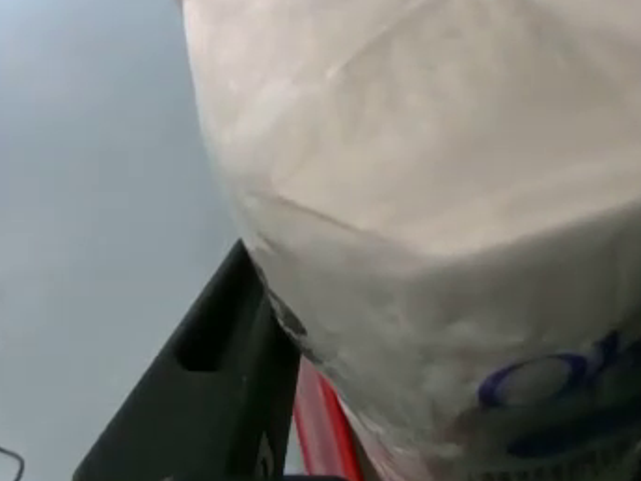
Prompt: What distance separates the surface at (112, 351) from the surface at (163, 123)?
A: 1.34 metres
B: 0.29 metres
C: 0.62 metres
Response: C

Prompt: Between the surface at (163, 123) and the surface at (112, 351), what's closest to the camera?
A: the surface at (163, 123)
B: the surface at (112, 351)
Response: B

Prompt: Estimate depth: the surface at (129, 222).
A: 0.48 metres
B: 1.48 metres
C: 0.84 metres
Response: B

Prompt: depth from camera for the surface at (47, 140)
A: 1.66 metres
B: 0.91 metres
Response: A

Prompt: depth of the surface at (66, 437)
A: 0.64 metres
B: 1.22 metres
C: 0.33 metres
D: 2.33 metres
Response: B

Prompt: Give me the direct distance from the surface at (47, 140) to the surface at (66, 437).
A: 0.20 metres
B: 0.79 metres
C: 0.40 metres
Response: B

